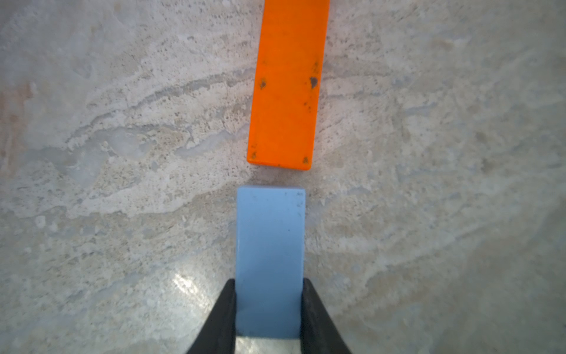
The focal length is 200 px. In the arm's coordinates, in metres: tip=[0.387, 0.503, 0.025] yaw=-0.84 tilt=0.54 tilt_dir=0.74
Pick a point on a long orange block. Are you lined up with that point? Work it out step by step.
Long orange block: at (287, 82)
Where the gripper would land: (271, 289)
Error right in the picture ≈ 0.006 m
Error up in the picture ≈ 0.089 m
Picture right, in the arm's axes = (cos(yaw), sin(yaw)) = (cos(-0.84), sin(-0.84)) = (0.667, -0.745)
Picture up, in the arm's axes = (-sin(yaw), cos(yaw)) = (0.745, 0.667)
Move = error right × picture right + error up × picture up = 0.006 × (0.667, -0.745) + 0.089 × (0.745, 0.667) = (0.070, 0.055) m
New position = tip + move = (0.387, 0.503) + (0.070, 0.055) = (0.457, 0.558) m
Length of the move = √(0.070² + 0.055²) = 0.089 m
Lined up (within 0.02 m)? 0.089 ≥ 0.02, so no
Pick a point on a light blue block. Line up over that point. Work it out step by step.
Light blue block: at (271, 233)
Where the gripper would land: (271, 289)
Error right in the picture ≈ -0.001 m
Error up in the picture ≈ 0.028 m
Picture right, in the arm's axes = (cos(yaw), sin(yaw)) = (cos(-0.84), sin(-0.84)) = (0.667, -0.745)
Picture up, in the arm's axes = (-sin(yaw), cos(yaw)) = (0.745, 0.667)
Move = error right × picture right + error up × picture up = -0.001 × (0.667, -0.745) + 0.028 × (0.745, 0.667) = (0.020, 0.019) m
New position = tip + move = (0.387, 0.503) + (0.020, 0.019) = (0.407, 0.522) m
Length of the move = √(0.020² + 0.019²) = 0.028 m
Lined up to begin with (within 0.02 m)? 0.028 ≥ 0.02, so no
